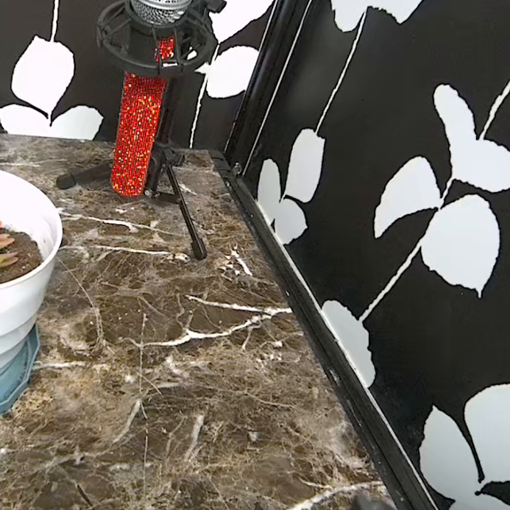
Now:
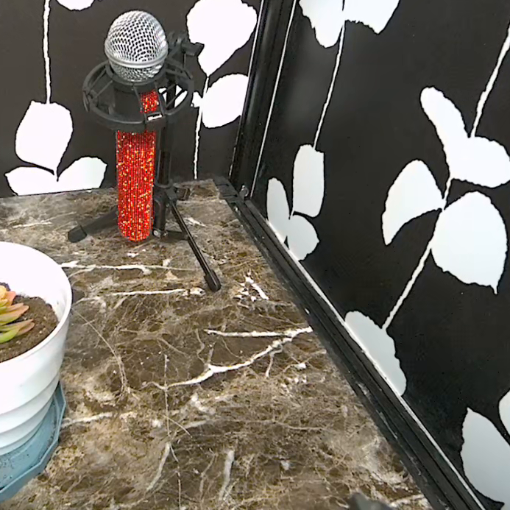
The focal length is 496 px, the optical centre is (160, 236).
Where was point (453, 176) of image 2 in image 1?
[455, 177]
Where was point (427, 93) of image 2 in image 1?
[441, 90]
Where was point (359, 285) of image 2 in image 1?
[342, 275]
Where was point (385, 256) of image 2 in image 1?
[373, 249]
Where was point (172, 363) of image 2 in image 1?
[150, 322]
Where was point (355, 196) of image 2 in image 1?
[350, 186]
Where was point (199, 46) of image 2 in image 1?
[221, 3]
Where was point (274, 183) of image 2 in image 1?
[269, 164]
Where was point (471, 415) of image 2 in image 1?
[435, 413]
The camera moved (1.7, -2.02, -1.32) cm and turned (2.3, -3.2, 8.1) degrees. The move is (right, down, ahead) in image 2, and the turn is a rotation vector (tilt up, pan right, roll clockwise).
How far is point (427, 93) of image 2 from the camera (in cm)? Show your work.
In image 1: (441, 90)
Lens distortion: small, but non-square pixels can throw off triangulation
Depth ~ 46.8 cm
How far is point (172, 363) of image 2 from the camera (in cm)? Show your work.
In image 1: (150, 322)
Lens distortion: small, but non-square pixels can throw off triangulation
Depth ~ 48.2 cm
